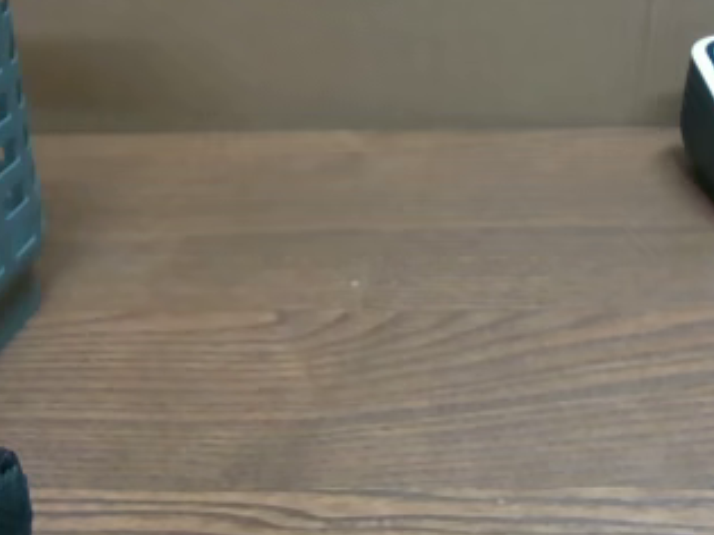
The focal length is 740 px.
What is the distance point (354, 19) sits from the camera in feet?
1.900

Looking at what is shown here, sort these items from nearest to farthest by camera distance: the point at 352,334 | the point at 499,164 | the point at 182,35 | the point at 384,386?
1. the point at 384,386
2. the point at 352,334
3. the point at 499,164
4. the point at 182,35

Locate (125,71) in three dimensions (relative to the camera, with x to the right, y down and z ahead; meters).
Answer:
(-0.193, -0.165, 0.625)

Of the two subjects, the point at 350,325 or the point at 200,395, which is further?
the point at 350,325

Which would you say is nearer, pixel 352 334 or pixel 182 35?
pixel 352 334

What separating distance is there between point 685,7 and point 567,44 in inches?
3.64

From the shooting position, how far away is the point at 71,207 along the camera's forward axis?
0.531 metres

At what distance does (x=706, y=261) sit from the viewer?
0.425 meters

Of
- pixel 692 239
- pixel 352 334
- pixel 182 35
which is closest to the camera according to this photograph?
pixel 352 334

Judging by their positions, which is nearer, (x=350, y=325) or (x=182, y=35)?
(x=350, y=325)

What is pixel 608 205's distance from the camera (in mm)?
490

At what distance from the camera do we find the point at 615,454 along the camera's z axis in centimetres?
31.1

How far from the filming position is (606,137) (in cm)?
58.3

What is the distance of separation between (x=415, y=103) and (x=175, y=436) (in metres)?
0.369

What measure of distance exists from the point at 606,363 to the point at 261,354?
6.79 inches

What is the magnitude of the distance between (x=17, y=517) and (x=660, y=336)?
1.113ft

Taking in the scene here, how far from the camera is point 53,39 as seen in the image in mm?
618

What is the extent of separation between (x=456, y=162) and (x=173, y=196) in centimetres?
21.1

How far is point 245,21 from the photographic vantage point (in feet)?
1.938

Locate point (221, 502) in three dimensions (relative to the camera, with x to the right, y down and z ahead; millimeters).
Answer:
(-54, 94, 305)

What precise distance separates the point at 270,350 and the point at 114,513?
0.111 metres

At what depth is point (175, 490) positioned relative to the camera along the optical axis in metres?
0.313

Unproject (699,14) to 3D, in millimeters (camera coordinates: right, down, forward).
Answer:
(265, -195, 542)
